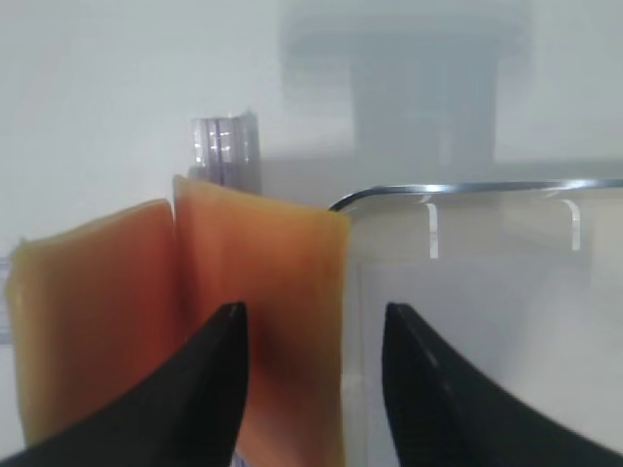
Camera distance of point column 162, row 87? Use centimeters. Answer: Roughly 16.8 cm.
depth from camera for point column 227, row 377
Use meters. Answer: Roughly 0.096 m.
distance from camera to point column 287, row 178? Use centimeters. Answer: Roughly 17.5 cm.
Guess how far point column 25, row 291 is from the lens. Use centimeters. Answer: Roughly 8.6 cm.
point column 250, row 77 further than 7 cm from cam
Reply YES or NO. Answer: YES.
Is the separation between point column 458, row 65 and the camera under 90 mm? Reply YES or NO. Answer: NO.
